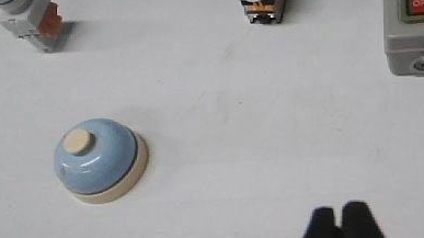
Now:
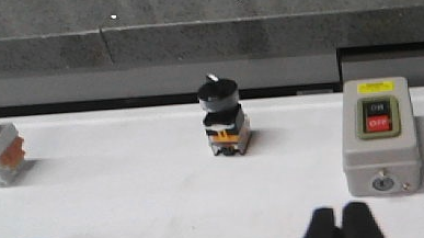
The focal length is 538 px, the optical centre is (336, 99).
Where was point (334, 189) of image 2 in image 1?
[375, 65]
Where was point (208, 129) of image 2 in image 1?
[243, 0]
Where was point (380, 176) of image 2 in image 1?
[422, 59]
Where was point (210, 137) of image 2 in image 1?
[245, 6]
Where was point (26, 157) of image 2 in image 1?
[63, 20]
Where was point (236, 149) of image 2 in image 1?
[272, 18]
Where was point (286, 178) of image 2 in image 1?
[325, 50]
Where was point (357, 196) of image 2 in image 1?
[398, 75]
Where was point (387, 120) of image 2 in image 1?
out of view
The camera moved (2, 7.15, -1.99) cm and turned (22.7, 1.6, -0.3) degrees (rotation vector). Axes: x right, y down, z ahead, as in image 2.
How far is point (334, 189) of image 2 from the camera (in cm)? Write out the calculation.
In image 1: (375, 65)
Lens distortion: small
Without the rotation = (375, 65) rotated by (-22.7, -1.6, 0.3) degrees = (361, 285)
Parallax in y = 285 - 189 = 96 px
Pixels from centre = 285 - 99 = 186 px
Depth = (focal length * move down - pixels from centre * move ahead) / parallax = (538 * 7.15 - 186 * (-1.99)) / 96 = (3846.7 - (-370.14)) / 96 = 4216.84 / 96 = 43.9 cm
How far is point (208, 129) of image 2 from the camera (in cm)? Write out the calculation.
In image 1: (243, 0)
Lens distortion: small
Without the rotation = (243, 0) rotated by (-22.7, -1.6, 0.3) degrees = (227, 216)
Parallax in y = 216 - 129 = 87 px
Pixels from centre = 216 - 99 = 117 px
Depth = (focal length * move down - pixels from centre * move ahead) / parallax = (538 * 7.15 - 117 * (-1.99)) / 87 = (3846.7 - (-232.83)) / 87 = 4079.53 / 87 = 46.9 cm
